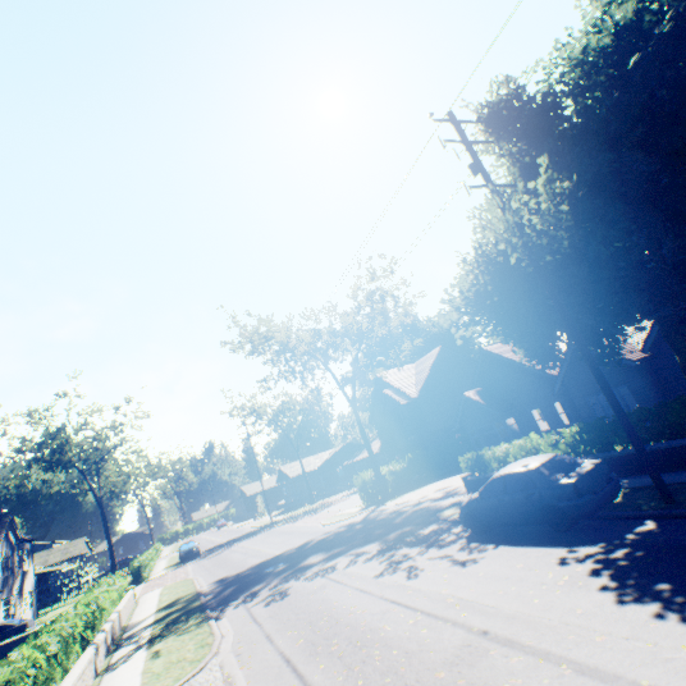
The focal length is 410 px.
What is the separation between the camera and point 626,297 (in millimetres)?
12148

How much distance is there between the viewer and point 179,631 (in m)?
14.1

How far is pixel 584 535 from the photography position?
985 centimetres

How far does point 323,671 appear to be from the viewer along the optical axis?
25.5 ft

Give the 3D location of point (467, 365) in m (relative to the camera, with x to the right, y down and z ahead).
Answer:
(13.17, 2.31, 43.78)

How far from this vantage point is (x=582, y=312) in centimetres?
1289

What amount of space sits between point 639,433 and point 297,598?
1194 centimetres

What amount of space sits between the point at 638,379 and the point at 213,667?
71.3 feet

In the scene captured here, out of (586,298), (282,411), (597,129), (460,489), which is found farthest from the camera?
(282,411)

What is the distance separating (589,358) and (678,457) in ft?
14.9

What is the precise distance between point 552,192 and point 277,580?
17049mm

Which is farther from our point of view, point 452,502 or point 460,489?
point 460,489

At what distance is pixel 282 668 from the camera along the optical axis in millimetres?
8476

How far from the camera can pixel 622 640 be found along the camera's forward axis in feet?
18.5

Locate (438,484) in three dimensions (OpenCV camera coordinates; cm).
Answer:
(660, 978, 2901)

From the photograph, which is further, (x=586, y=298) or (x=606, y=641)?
(x=586, y=298)

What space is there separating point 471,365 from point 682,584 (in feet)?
126

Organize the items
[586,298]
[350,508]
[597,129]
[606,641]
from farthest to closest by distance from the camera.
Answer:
[350,508] → [586,298] → [597,129] → [606,641]

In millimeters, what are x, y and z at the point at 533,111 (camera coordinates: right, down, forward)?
(5850, -7134, 12494)

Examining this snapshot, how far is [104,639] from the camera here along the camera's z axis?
14.4 meters

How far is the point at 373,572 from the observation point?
42.9 ft

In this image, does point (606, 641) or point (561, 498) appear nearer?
point (606, 641)

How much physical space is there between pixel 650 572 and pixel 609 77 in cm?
1169
